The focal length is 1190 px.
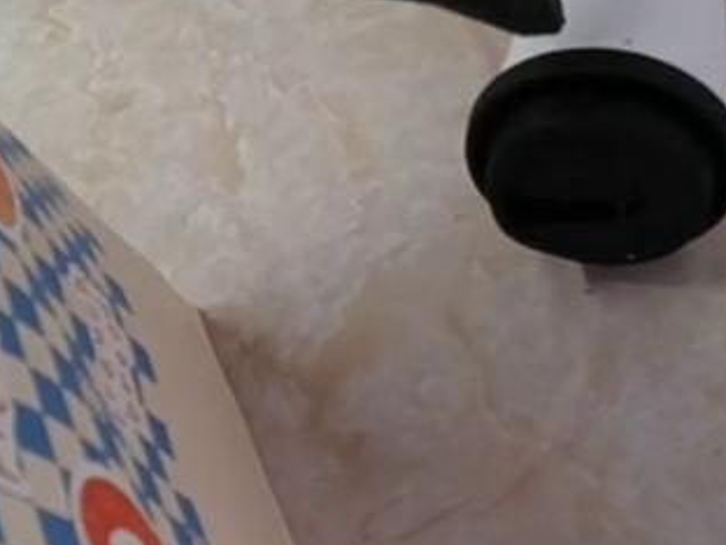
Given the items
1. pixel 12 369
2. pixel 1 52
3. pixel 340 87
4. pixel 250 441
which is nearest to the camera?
pixel 12 369

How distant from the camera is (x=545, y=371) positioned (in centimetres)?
39.8

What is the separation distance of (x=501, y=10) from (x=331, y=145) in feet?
0.502

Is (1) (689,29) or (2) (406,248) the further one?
(2) (406,248)

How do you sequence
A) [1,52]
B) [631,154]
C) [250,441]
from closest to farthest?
[631,154] → [250,441] → [1,52]

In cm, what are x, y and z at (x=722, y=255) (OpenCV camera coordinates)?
(12.4, -0.7, 40.0)

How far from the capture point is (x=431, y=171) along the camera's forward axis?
0.452 meters

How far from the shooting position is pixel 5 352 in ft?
0.739

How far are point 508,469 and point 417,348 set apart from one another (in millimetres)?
57

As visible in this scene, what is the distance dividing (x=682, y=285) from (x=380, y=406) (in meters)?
0.112

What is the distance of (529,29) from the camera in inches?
13.45

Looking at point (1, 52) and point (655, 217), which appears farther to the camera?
point (1, 52)

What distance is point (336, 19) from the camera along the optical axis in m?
0.505

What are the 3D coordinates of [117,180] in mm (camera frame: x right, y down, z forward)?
(-103, -39, 494)

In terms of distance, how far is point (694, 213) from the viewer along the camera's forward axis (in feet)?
1.190

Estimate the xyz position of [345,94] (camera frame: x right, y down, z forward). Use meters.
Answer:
(-0.007, -0.073, 0.483)

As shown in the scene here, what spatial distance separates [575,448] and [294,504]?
3.82 inches

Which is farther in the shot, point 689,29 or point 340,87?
point 340,87

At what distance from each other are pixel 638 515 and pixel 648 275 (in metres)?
0.086

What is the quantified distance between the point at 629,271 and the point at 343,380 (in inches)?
4.23

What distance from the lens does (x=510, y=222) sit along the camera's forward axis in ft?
1.250

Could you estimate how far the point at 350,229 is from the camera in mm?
448

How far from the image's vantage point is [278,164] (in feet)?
1.555
